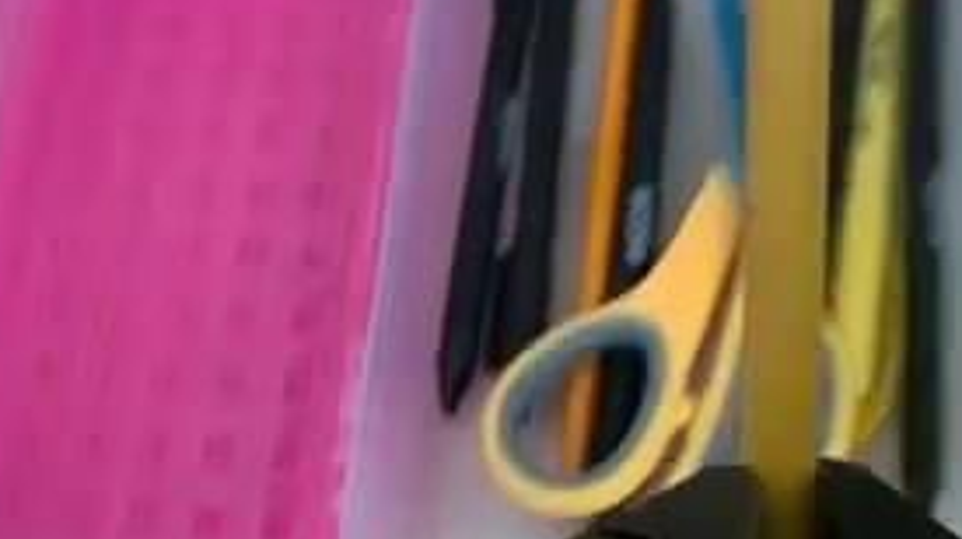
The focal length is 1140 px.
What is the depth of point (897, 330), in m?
0.254
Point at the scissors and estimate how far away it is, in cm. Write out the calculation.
Location: (676, 320)
Edge pixels: (592, 308), (716, 437)
Span in pixels = √((716 - 592)² + (437 - 308)²) = 179 px
True span ≈ 3.9 cm
Distance from the camera = focal length · true span / span in pixels = 1140 · 3.9 / 179 = 24.8 cm
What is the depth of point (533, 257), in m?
0.267
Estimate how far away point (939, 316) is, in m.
0.252
